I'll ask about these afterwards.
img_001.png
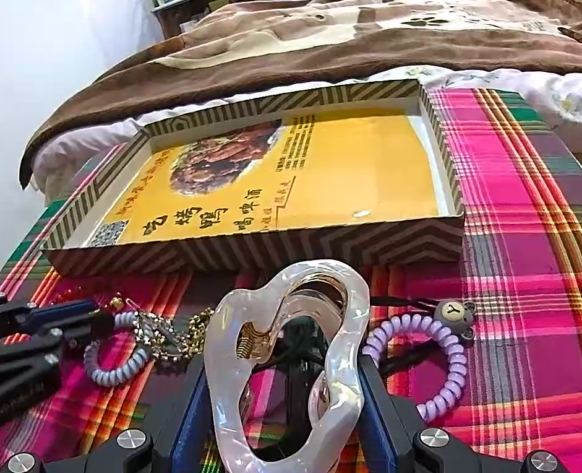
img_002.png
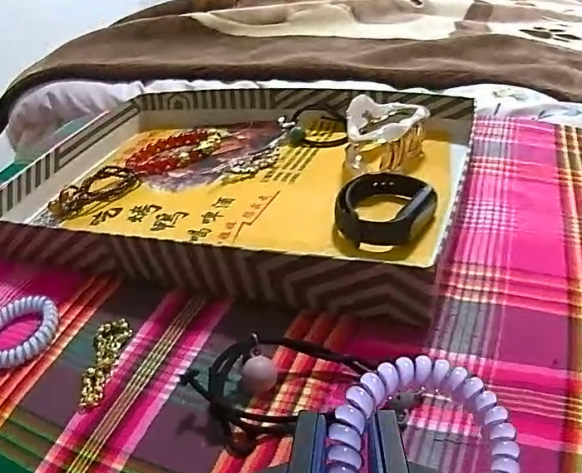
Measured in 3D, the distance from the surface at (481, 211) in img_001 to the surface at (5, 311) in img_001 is 31.6 centimetres.
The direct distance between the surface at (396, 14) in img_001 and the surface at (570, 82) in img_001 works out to 70.2 centimetres.
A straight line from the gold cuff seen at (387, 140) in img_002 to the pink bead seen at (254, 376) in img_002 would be 17.9 centimetres long.
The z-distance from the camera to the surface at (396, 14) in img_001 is 104.7 centimetres.
